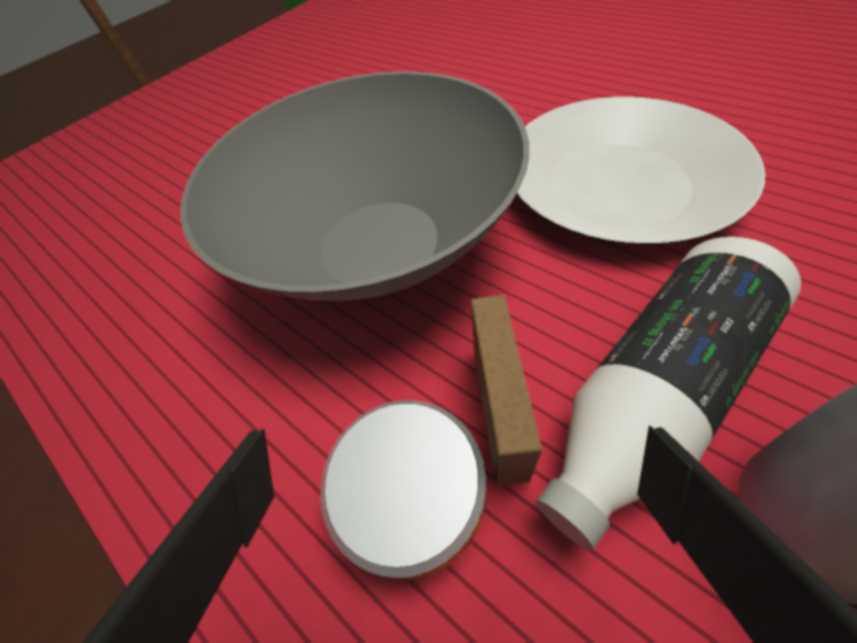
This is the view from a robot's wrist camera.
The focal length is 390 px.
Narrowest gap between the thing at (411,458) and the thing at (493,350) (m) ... 0.006
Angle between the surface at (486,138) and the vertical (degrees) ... 34
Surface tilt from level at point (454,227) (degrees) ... 45
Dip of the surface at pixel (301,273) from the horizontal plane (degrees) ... 46
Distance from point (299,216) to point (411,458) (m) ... 0.233
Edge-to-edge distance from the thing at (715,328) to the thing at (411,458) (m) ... 0.024
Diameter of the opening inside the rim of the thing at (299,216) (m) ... 0.228
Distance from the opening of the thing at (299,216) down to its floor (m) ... 0.081
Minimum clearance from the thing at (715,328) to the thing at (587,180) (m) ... 0.019
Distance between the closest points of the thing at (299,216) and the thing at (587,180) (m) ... 0.034
